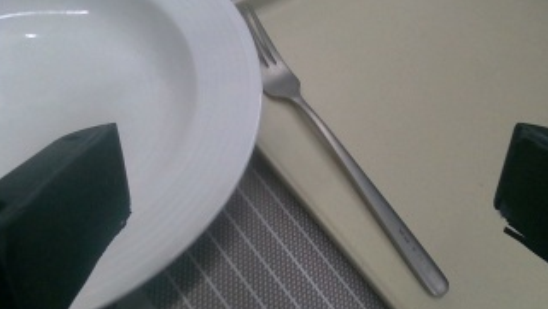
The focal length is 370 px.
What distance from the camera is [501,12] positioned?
291 mm

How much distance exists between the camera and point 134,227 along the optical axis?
0.469 feet

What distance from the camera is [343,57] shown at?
0.784 feet

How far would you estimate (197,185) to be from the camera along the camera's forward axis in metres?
0.154

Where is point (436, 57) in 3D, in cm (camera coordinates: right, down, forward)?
(11.2, -6.7, 25.5)

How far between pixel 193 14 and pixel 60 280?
0.538 ft

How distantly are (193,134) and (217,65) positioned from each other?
1.53 inches

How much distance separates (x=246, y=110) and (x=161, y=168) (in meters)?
0.047

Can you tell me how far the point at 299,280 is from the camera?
17.3 centimetres

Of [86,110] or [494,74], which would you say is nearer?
[86,110]

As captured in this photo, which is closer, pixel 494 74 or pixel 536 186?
pixel 536 186

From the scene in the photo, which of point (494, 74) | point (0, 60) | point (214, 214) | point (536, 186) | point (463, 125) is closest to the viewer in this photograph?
point (536, 186)

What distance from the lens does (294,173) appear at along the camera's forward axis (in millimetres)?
197

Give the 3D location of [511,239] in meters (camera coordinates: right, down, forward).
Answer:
(0.135, 0.049, 0.203)

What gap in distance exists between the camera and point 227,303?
163 mm

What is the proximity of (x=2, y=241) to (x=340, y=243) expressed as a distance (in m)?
0.147

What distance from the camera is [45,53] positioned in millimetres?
199

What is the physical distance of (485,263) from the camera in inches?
7.60

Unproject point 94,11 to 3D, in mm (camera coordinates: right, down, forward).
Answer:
(-99, -79, 211)

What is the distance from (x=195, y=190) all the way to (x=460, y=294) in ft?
0.471

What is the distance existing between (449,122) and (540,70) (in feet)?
0.346

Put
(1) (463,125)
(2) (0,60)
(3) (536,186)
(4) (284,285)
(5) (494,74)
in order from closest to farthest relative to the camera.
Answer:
(3) (536,186) < (4) (284,285) < (2) (0,60) < (1) (463,125) < (5) (494,74)

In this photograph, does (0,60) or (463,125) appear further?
(463,125)
